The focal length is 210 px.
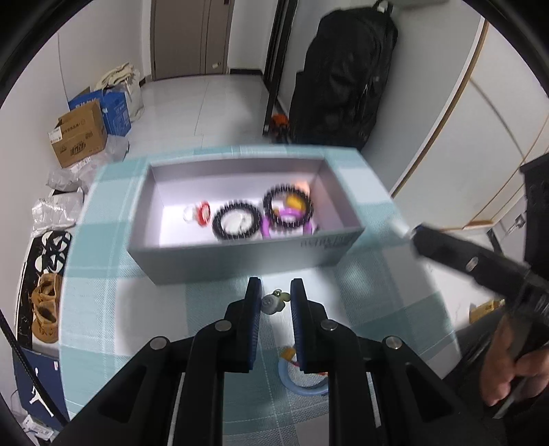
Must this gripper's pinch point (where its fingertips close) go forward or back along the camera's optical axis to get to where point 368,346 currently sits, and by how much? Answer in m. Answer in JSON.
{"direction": "back", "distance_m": 0.062}

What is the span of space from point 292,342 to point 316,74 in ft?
1.738

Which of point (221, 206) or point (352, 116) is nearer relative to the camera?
point (221, 206)

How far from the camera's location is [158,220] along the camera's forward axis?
0.196 meters

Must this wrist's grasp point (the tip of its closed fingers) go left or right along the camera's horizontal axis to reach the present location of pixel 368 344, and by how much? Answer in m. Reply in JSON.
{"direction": "right", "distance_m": 0.038}

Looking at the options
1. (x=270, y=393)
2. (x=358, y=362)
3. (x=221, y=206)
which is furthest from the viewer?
(x=221, y=206)

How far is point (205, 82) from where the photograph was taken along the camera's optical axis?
1.563 meters

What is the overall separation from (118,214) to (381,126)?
1.848 ft

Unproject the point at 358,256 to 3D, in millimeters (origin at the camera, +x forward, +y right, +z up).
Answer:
(221, 94, -24)

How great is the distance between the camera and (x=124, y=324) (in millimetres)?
141

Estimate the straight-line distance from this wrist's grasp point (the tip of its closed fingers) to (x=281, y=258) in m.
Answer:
0.042

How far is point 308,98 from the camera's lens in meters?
0.445

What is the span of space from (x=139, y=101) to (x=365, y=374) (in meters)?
1.692

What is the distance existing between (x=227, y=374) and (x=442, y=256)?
0.557ft

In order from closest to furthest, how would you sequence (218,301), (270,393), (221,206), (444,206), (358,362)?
(358,362) < (270,393) < (218,301) < (221,206) < (444,206)

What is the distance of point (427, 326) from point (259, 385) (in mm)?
191

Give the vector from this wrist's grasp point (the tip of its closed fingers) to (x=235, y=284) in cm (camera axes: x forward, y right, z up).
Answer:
(5.4, -3.4, -1.1)

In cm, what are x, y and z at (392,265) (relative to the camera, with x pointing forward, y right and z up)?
(21.9, 13.9, -3.7)

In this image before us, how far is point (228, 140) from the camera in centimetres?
102.0

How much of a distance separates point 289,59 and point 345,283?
1.352 metres

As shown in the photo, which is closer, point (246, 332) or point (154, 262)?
point (246, 332)

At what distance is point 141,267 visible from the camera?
0.454 ft

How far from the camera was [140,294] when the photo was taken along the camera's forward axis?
161 mm

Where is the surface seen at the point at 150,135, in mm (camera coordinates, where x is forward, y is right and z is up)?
(976, -715, 573)

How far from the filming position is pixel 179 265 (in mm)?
145

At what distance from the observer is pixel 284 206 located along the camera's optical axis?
9.39 inches

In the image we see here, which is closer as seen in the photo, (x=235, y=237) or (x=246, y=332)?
(x=246, y=332)
